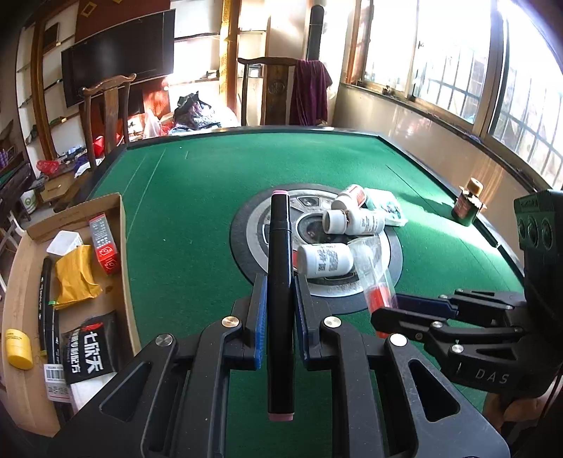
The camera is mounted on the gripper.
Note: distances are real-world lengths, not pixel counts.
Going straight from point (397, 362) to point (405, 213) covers 34.1 cm.
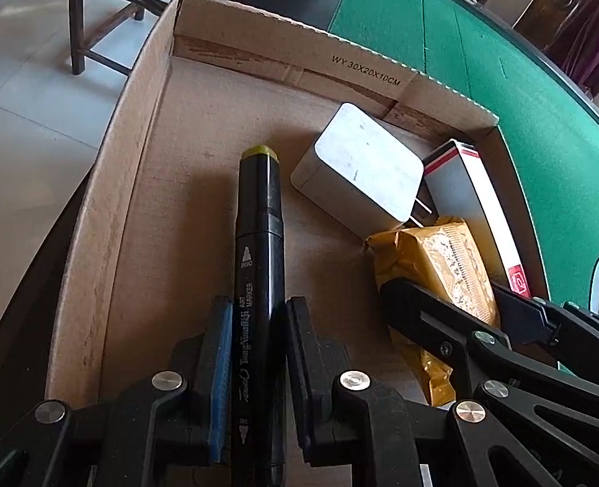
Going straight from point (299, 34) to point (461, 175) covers 10.7 cm.
